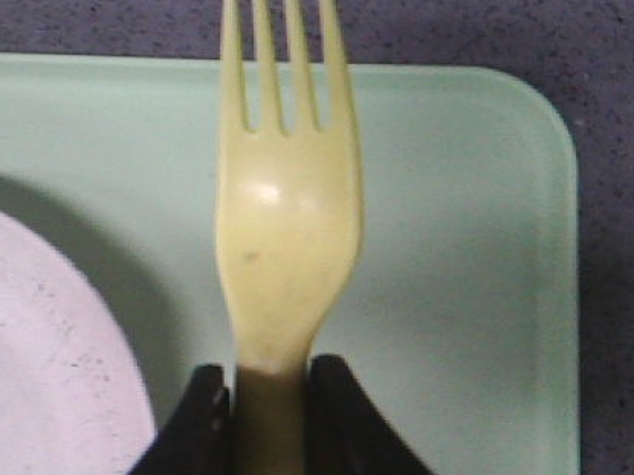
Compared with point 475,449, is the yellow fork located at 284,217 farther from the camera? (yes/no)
no
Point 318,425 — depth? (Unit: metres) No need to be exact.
0.10 metres
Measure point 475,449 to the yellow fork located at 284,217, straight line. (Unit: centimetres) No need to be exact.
15 centimetres
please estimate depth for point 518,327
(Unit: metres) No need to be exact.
0.25 metres
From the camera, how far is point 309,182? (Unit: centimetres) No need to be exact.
12 centimetres
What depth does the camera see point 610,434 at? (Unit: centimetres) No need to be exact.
25 centimetres
